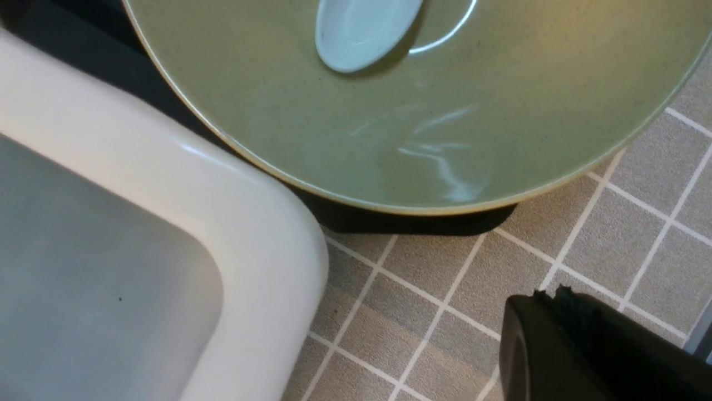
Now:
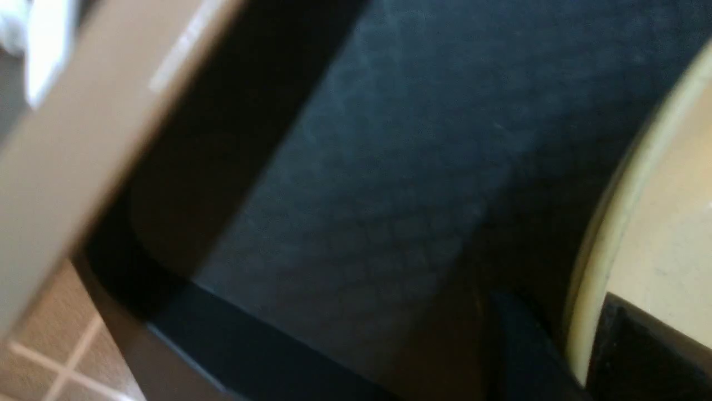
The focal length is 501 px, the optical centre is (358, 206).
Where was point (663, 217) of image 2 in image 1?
out of view
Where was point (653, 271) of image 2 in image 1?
out of view
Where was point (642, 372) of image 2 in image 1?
on the gripper
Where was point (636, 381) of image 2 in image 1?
on the gripper
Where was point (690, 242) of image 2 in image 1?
out of view
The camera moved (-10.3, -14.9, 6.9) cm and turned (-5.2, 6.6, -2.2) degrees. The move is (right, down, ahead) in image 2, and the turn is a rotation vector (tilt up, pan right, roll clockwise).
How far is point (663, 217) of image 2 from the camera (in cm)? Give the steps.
Match in image 1: out of view, so can't triangulate
Depth by eye: about 13.6 cm
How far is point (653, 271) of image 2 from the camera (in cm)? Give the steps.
Match in image 1: out of view, so can't triangulate
Depth by eye: about 13.9 cm
